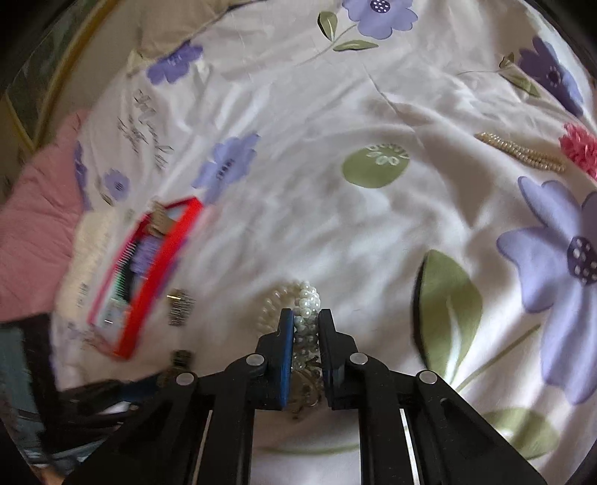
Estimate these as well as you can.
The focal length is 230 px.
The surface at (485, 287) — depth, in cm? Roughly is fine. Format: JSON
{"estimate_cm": 10}
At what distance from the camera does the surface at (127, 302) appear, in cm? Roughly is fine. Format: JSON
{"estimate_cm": 30}
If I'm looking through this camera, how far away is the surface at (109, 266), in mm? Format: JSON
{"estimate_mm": 458}
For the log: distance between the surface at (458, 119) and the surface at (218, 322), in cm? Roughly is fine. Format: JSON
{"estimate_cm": 34}
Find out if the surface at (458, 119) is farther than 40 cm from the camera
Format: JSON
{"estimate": false}
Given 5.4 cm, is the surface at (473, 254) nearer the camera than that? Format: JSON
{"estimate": false}
